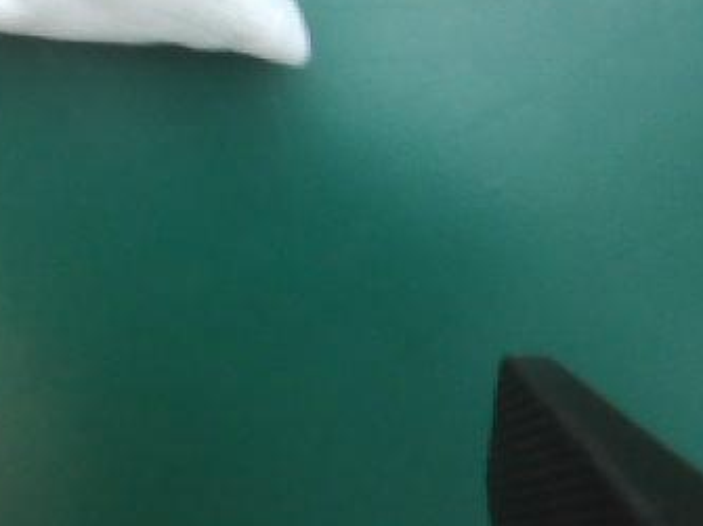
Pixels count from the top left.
**What distance is point (372, 101) from the camera at?**
0.20 metres

**Which one is closer to the lens, point (296, 74) or point (546, 390), in this image?**
Point (546, 390)

**What's the z-distance of point (194, 68) from the camera?**
0.19 metres

**what is distance of point (433, 242) to the camera**
0.21 metres

**Is point (368, 489) less than 0.1 metres away from where the picture was taken?**
No

**Distance of point (135, 348) from the lens?**
0.21 metres

